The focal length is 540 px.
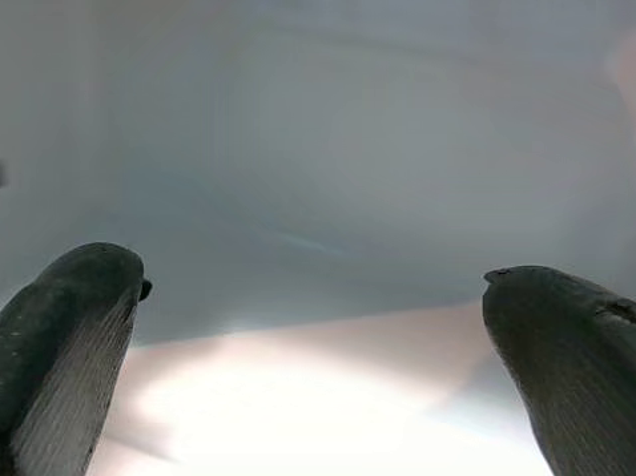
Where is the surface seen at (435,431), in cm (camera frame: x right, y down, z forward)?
(5.0, 8.3, 23.9)

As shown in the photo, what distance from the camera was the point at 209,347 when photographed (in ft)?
0.862

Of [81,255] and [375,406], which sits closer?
[81,255]

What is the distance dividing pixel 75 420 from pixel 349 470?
0.544 feet

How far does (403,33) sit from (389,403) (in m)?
0.186

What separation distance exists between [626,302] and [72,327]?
74 mm

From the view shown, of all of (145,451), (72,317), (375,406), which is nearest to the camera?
(72,317)

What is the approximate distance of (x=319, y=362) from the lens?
0.878 ft

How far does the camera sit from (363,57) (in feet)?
0.966

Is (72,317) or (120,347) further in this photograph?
(120,347)

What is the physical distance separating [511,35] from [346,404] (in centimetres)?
19.5

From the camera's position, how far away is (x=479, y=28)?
27.4 cm

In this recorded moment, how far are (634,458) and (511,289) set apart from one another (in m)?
0.032

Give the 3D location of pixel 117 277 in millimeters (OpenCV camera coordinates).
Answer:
(-32, 6, 85)

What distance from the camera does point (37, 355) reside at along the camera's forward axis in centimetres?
6.1

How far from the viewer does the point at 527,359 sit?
0.091 metres

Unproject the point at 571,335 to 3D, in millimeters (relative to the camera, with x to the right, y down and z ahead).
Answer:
(35, 13, 78)

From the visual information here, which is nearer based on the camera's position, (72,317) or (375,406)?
(72,317)

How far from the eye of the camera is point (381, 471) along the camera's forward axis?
0.216 m

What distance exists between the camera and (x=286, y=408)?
23.8 centimetres

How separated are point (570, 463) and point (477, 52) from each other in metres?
0.239

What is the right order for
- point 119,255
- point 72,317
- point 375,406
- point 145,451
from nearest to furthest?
point 72,317 → point 119,255 → point 145,451 → point 375,406

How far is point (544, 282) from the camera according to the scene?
88mm
